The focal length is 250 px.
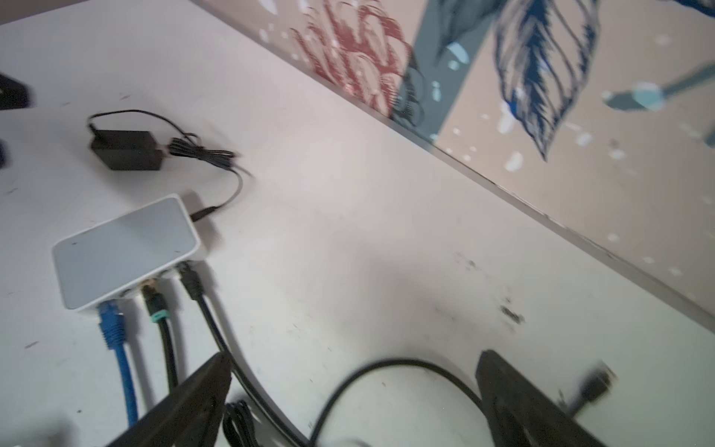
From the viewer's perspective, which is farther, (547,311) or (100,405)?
(547,311)

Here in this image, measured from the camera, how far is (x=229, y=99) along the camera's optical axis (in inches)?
14.27

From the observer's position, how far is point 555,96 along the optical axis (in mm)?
295

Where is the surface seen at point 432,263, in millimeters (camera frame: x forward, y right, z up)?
(289, 88, -47)

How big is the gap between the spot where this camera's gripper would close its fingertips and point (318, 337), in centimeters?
15.4

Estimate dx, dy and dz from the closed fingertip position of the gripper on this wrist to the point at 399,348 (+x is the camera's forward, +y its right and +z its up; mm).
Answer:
(147, 43, -66)

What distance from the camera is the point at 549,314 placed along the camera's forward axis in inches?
11.10

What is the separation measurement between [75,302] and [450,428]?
0.324 m

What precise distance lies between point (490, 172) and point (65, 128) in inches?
22.05

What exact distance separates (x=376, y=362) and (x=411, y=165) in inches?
9.42

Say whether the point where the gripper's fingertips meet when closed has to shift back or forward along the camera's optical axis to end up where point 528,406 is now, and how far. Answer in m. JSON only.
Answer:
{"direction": "back", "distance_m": 0.026}

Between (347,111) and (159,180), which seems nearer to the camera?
(159,180)

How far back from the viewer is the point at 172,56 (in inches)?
15.24

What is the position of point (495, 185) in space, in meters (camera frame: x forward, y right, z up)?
(0.390, 0.217, 0.050)

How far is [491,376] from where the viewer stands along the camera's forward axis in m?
0.085

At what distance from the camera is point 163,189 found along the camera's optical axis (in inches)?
11.02

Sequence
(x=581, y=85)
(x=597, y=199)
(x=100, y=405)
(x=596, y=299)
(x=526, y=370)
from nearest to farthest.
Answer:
(x=100, y=405), (x=526, y=370), (x=581, y=85), (x=596, y=299), (x=597, y=199)

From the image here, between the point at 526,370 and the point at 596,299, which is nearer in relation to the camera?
the point at 526,370

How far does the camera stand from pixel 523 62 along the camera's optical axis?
0.958 ft

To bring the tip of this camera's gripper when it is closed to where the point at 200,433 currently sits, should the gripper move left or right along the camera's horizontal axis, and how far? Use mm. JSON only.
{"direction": "left", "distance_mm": 48}

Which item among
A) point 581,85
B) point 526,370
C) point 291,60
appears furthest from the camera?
point 291,60

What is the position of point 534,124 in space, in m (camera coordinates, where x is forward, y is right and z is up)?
(0.323, 0.230, 0.114)

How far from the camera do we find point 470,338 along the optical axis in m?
0.256

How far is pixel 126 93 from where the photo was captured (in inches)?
13.28

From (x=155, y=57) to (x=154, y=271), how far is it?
342 millimetres

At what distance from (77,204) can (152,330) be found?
6.18 inches

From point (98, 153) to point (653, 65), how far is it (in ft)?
1.826
